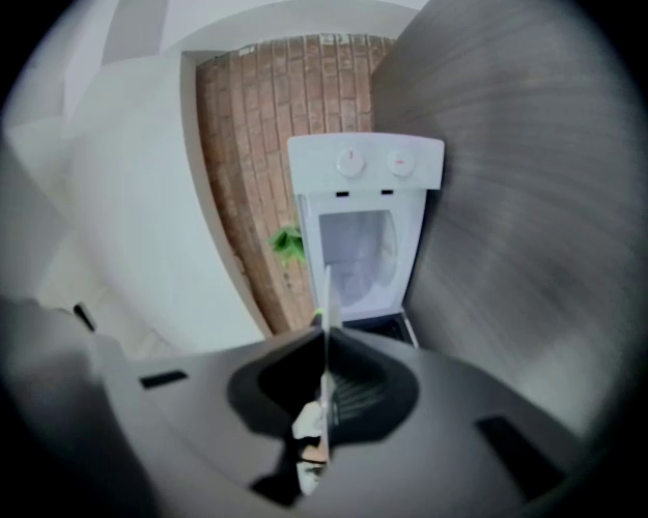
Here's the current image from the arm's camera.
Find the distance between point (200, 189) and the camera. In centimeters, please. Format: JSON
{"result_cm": 47}
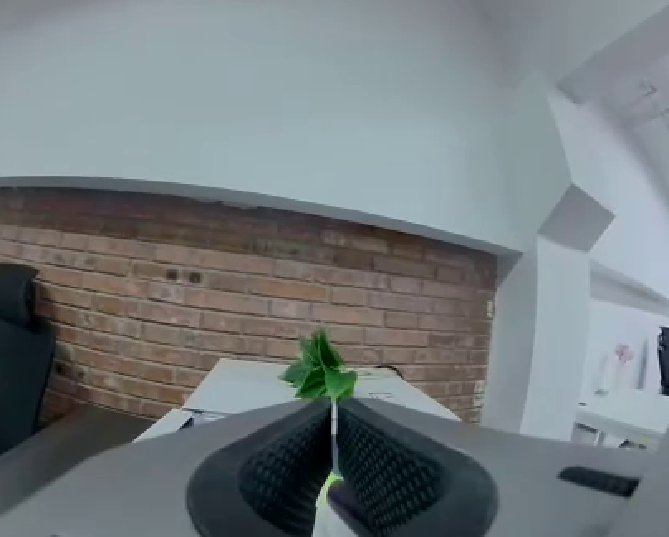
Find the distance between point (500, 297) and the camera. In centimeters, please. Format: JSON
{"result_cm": 87}
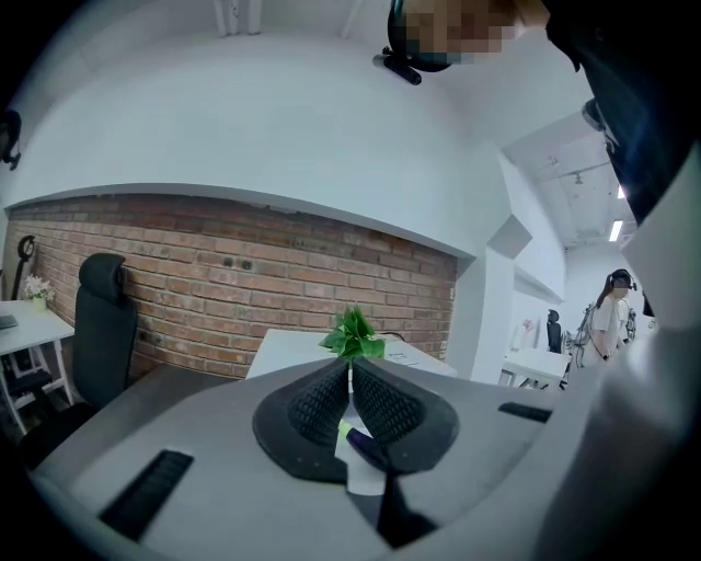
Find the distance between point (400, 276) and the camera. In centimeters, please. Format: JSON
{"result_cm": 76}
